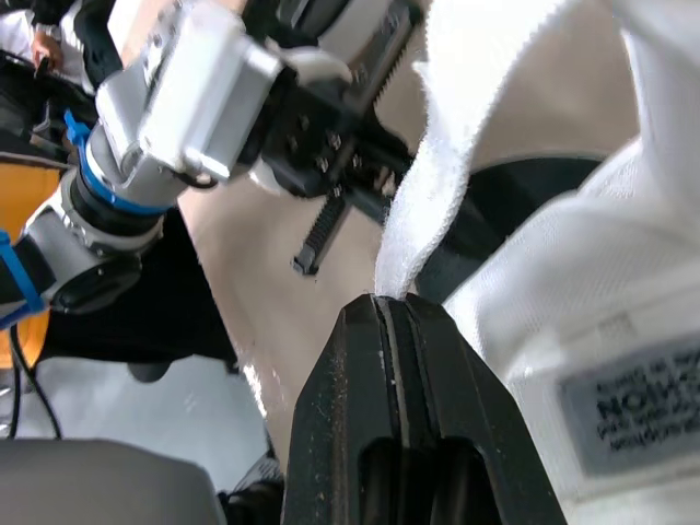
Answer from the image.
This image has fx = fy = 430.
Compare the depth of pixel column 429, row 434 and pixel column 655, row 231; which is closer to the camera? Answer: Pixel column 429, row 434 is closer.
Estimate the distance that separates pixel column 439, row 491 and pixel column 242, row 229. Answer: About 29.6 centimeters apart.
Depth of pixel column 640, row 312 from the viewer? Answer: About 11.4 centimeters from the camera.
